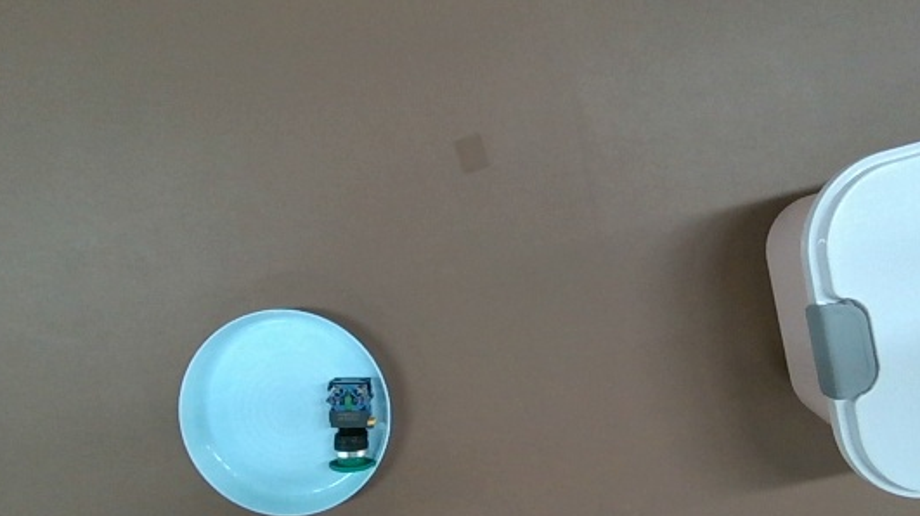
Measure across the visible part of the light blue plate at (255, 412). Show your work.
Actual size ≈ 18.1 cm
Edges: (285, 310), (285, 515)
Size in the image = 515 − 310 = 205 px
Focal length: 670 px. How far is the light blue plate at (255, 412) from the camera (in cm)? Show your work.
Distance = focal length × actual size / size in the image = 670 × 18.1 / 205 = 59.2 cm
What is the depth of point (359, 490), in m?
0.604
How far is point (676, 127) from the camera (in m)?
0.570
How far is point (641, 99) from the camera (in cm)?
56.8
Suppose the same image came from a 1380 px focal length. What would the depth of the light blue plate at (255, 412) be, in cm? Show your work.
Distance = focal length × actual size / size in the image = 1380 × 18.1 / 205 = 121.8 cm
